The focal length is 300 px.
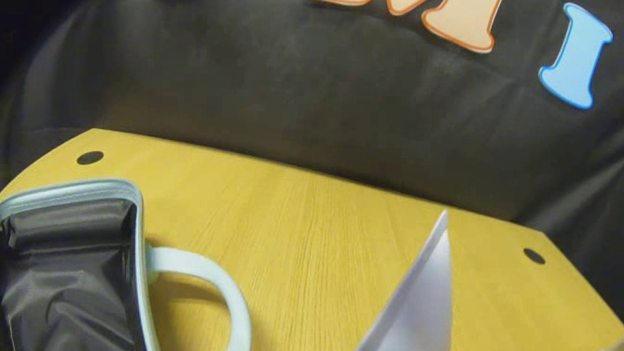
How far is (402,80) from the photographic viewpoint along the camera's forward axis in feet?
1.502

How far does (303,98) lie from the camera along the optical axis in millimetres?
485

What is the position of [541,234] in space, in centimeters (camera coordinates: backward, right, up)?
(-56.4, 56.2, -14.8)

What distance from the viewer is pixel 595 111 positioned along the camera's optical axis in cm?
43.0

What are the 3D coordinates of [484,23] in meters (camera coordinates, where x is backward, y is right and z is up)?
(-0.401, 0.256, 0.325)

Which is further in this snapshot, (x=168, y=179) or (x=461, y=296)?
(x=168, y=179)

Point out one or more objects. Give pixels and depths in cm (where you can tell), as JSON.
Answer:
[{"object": "tube", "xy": [411, 343], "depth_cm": 6.3}, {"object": "open suitcase", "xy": [71, 324]}]

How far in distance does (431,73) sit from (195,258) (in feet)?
1.471

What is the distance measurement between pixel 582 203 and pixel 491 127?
0.355 m

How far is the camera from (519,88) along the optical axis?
0.439 m

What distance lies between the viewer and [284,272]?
0.926 ft

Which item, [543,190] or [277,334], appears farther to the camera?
[543,190]

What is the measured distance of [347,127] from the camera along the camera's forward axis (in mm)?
502

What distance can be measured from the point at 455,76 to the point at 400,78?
95 millimetres

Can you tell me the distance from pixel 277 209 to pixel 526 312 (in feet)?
1.226

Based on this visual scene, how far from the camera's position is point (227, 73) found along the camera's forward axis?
0.470m

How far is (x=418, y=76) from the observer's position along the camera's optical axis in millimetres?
452
